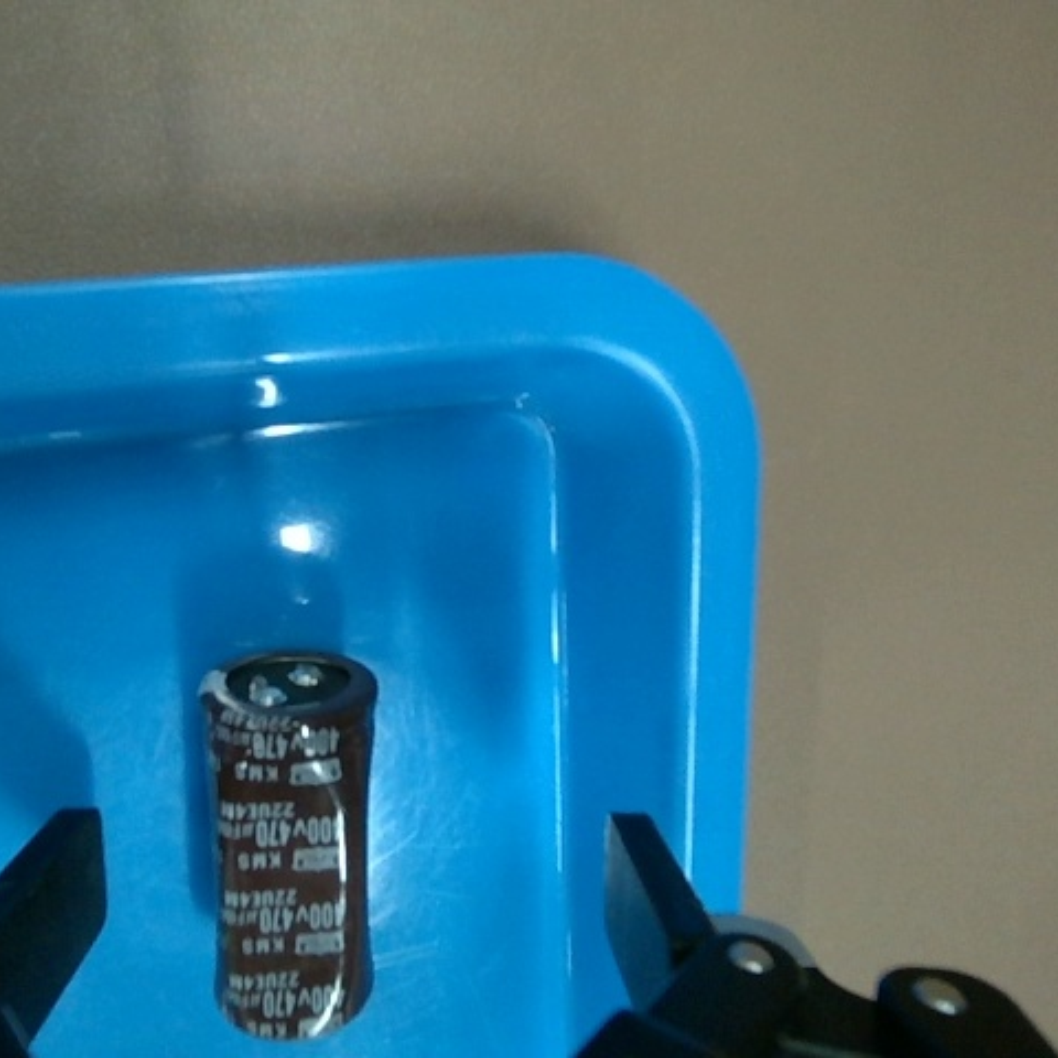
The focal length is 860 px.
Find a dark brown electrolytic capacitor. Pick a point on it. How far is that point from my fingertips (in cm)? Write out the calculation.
Where the fingertips would meet: pixel (354, 861), depth ≈ 16.4 cm
Dark brown electrolytic capacitor: pixel (285, 838), depth ≈ 13.6 cm
Ahead = object depth − fingertip depth = 13.6 − 16.4 = -2.8 cm
Right of the fingertips ≈ -0.9 cm
Down from the fingertips ≈ -1.4 cm
Straight-line distance = √(ahead² + right² + down²) = √((-2.8)² + (-0.9)² + (-1.4)²) = 3.3 cm
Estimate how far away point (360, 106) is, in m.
0.143
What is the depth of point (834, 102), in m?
0.165
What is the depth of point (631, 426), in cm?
14.4
